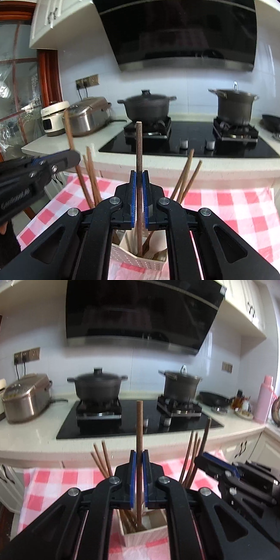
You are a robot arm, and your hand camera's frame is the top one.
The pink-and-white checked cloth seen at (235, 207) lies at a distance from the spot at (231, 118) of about 0.383m.
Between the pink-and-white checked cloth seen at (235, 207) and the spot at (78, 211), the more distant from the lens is the pink-and-white checked cloth seen at (235, 207).
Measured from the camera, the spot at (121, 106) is 1.013m away.
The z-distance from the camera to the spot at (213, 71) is 0.711m.
